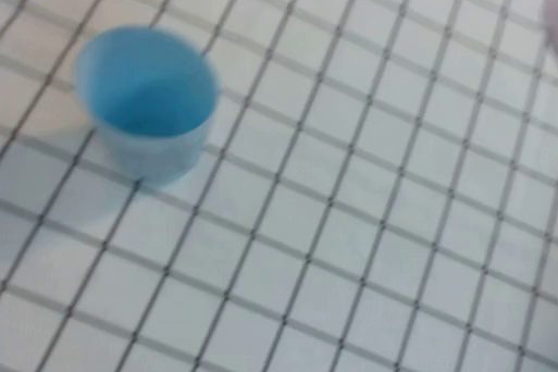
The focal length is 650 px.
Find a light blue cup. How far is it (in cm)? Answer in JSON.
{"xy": [146, 86], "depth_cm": 41.8}
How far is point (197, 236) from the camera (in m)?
0.440
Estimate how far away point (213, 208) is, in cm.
45.0
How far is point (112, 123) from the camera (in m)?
0.416
